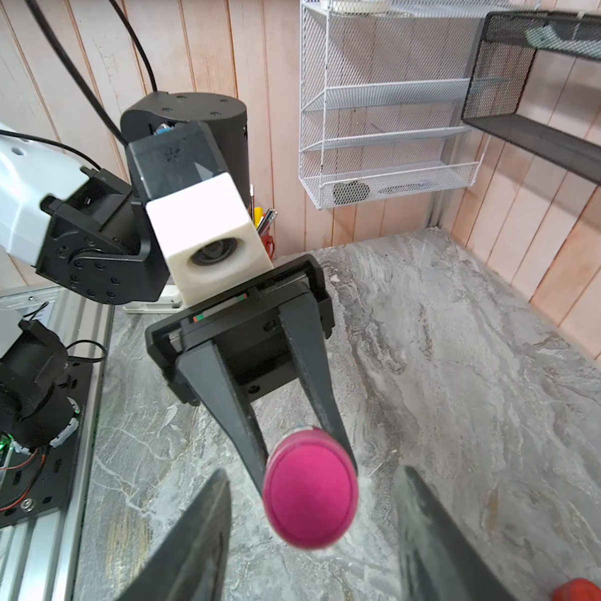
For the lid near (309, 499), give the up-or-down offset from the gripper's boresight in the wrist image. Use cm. down 1.7
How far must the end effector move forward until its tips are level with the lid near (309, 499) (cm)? 0.8
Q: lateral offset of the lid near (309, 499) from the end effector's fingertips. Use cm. left 0.3
